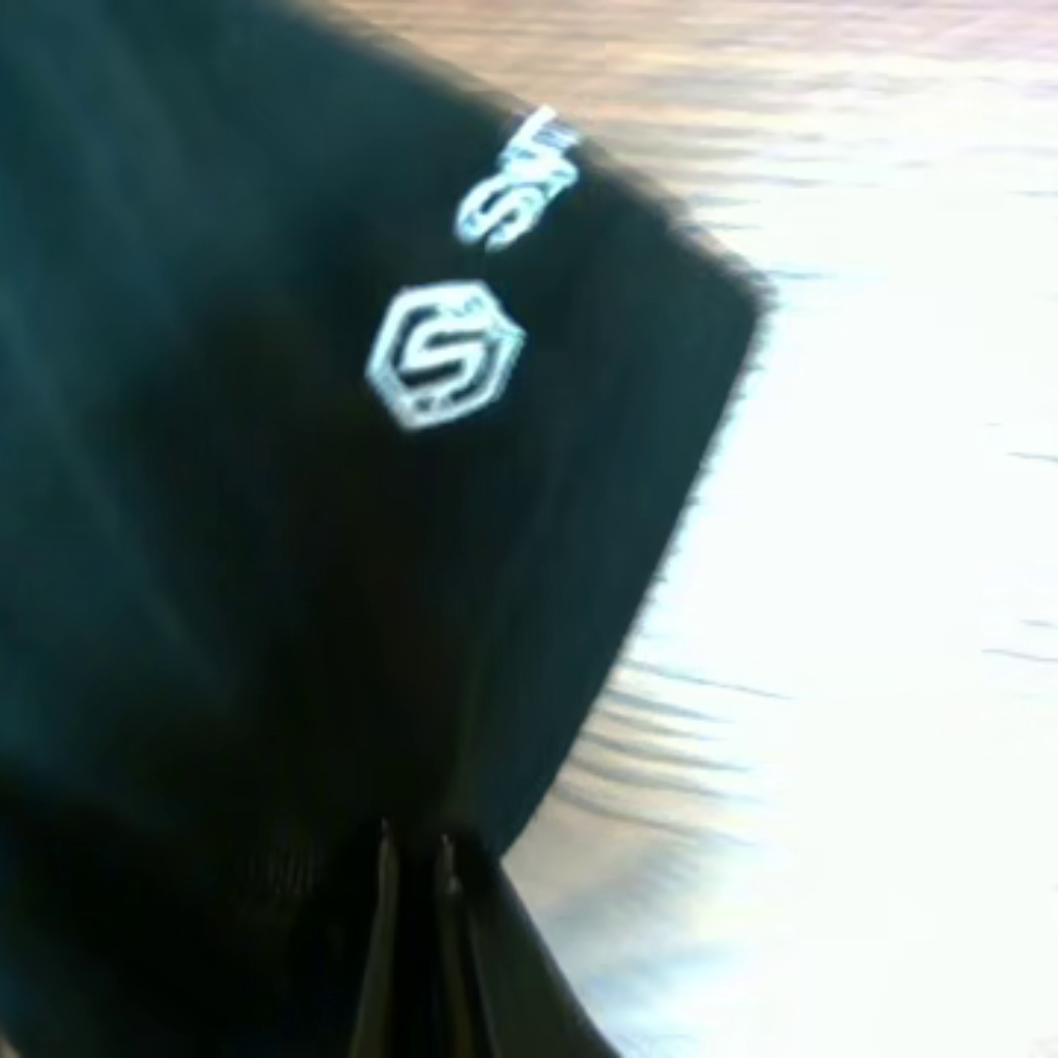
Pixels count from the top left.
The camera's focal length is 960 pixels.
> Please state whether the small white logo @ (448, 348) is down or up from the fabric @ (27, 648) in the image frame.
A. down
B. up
B. up
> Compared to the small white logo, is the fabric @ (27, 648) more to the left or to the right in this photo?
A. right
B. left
B. left
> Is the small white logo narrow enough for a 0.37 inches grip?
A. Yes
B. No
B. No
